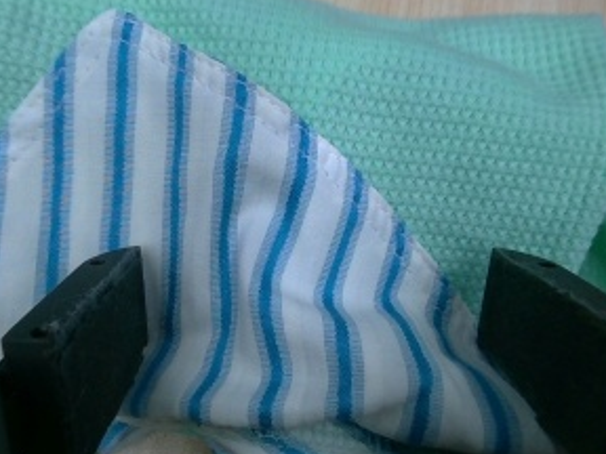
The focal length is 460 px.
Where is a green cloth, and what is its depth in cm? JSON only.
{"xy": [468, 106], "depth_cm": 11.4}
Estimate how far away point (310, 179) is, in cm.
9.5
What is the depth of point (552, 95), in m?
0.12
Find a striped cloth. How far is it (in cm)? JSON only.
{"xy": [314, 366], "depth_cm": 9.1}
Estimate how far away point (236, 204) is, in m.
0.10
